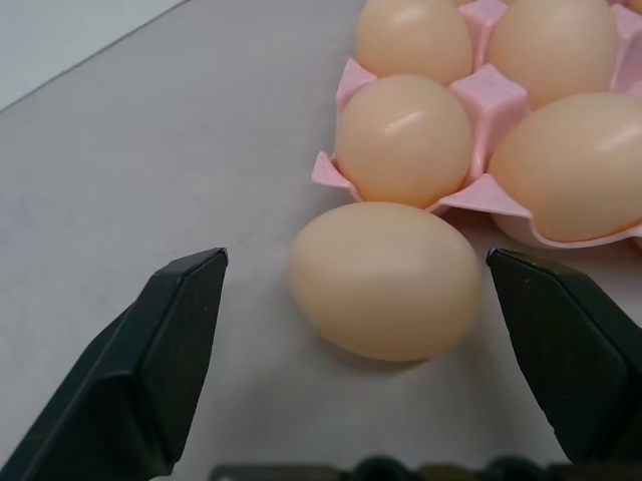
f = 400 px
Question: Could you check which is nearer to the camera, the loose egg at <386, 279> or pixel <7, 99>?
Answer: loose egg at <386, 279>

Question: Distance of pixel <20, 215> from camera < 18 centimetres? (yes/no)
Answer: yes

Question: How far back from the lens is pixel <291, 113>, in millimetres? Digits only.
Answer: 157

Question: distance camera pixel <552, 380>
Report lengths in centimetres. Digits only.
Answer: 7.4

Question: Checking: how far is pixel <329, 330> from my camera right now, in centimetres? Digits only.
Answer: 8.9

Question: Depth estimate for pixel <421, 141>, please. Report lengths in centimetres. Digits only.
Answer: 9.5

